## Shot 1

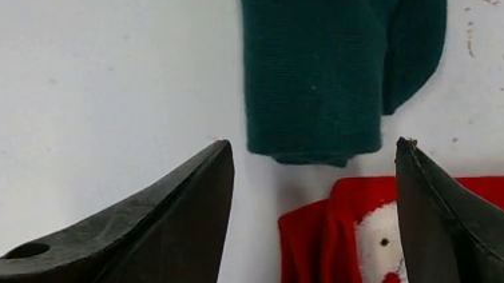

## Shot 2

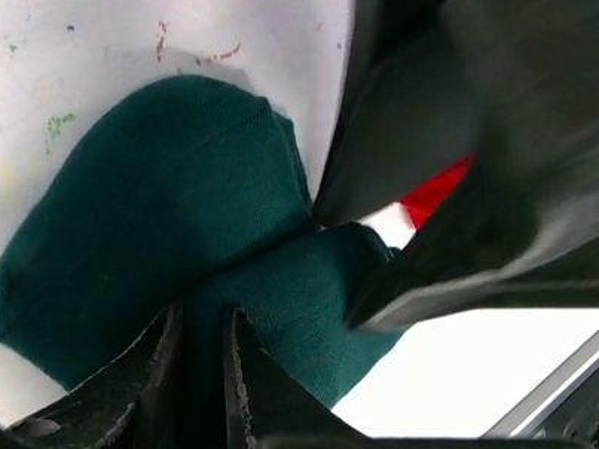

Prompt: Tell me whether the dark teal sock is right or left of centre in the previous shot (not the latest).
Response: Right

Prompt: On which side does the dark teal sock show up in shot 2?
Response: Left

